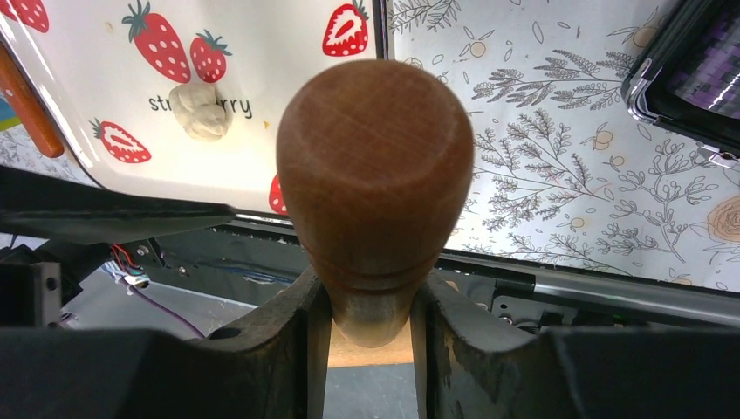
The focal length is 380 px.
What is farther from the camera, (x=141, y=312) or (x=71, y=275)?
(x=141, y=312)

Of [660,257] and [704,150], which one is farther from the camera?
[660,257]

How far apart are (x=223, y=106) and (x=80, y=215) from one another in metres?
0.204

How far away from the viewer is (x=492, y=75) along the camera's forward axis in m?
0.240

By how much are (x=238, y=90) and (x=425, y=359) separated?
0.270 meters

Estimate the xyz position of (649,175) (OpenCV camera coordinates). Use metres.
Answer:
(0.182, -0.026, 0.246)

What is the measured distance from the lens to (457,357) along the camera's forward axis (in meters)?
0.066

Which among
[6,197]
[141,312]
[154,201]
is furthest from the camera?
[141,312]

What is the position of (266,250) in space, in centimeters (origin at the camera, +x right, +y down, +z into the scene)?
(-11.8, 4.0, 41.7)

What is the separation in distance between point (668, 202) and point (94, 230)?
328 mm

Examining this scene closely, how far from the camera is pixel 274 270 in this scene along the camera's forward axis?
0.434 meters

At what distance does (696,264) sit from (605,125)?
0.134 m

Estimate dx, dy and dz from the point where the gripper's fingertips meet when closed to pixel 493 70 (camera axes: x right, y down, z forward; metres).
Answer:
(0.077, -0.109, 0.089)

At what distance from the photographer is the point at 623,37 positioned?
0.680 feet

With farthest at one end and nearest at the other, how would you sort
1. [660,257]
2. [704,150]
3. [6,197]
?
[660,257]
[704,150]
[6,197]

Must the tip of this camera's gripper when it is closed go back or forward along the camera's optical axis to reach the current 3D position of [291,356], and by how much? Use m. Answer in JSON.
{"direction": "back", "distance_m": 0.071}

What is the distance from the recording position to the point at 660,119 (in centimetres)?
19.1

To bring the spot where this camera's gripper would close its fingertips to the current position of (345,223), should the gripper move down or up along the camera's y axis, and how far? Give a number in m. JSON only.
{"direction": "up", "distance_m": 0.017}

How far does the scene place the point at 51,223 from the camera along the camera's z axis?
13.3 cm

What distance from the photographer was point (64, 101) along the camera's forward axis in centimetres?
37.7

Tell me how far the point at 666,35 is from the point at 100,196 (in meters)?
0.262

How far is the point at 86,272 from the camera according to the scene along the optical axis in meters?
0.473

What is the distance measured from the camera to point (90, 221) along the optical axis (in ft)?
0.460

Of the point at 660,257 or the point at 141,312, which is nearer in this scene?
the point at 660,257

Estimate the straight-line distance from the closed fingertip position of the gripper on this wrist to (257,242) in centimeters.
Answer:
29.4

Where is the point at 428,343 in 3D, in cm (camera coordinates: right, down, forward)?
(1.4, 3.4, 9.8)

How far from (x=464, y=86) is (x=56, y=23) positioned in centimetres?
35.0
